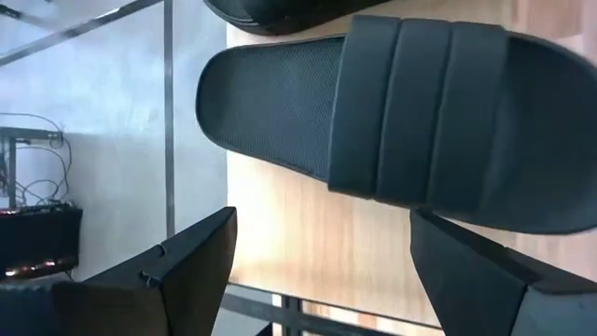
Prompt: Would a block dropped immediately to the image-left of the textured footbed @ (266, 92) crowd the space between the textured footbed @ (266, 92) and the ribbed slide strap @ (422, 65)?
Response: No.

Prompt: In the picture, if the textured footbed @ (266, 92) slid a little to the left, would the sideways gap between the textured footbed @ (266, 92) and the ribbed slide strap @ (422, 65) widen?
Response: Yes.

